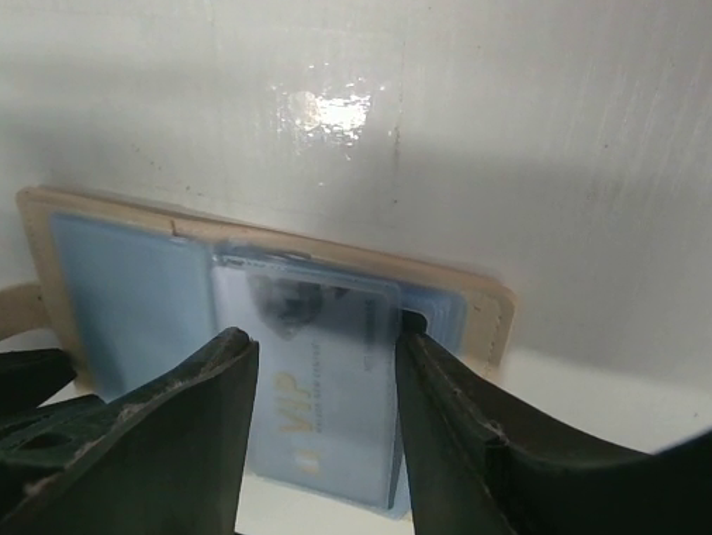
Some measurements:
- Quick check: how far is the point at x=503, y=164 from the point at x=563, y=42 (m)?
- About 0.029 metres apart.
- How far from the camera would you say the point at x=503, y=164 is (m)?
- The camera is 0.135 metres from the point at x=503, y=164.
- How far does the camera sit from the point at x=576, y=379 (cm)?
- It's about 16.0 centimetres away.
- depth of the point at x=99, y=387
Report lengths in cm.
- It's 21.6 centimetres away.
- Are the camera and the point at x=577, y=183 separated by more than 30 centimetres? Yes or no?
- No
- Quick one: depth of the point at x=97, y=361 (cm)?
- 20.7 centimetres or so.
